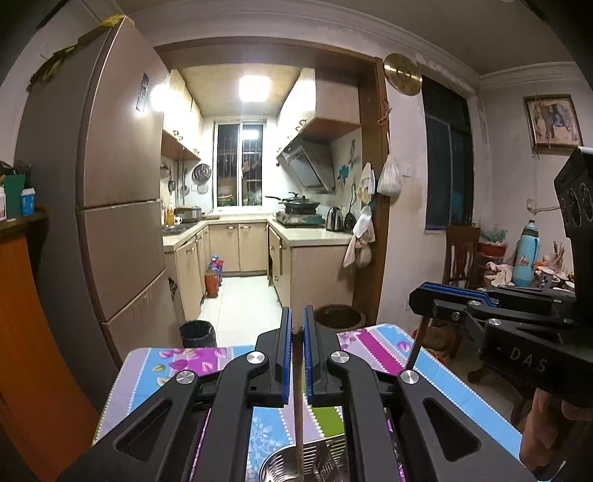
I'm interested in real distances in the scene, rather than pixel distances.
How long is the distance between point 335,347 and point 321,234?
1702mm

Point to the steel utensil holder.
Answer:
(315, 458)

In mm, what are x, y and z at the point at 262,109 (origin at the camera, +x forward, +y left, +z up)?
(2709, 452, 1981)

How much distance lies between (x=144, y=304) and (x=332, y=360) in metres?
0.943

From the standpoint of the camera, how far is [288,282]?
172.2 cm

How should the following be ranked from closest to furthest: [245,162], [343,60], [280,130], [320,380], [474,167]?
[320,380] < [343,60] < [474,167] < [280,130] < [245,162]

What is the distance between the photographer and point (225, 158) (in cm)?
311.8

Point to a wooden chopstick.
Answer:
(298, 408)

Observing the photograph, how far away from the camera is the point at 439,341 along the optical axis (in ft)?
4.574

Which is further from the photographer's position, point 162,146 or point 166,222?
point 166,222

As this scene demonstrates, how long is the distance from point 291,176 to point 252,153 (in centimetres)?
74.5

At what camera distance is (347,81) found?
1.341 meters

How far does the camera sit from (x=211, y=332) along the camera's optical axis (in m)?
1.359

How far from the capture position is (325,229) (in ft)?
6.511

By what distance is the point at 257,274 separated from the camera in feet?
10.196

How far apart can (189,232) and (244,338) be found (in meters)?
1.073

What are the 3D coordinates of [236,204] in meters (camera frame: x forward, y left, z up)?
(3.337, 0.897, 0.719)

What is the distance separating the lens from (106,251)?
0.536 metres

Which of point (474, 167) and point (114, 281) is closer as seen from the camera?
point (114, 281)
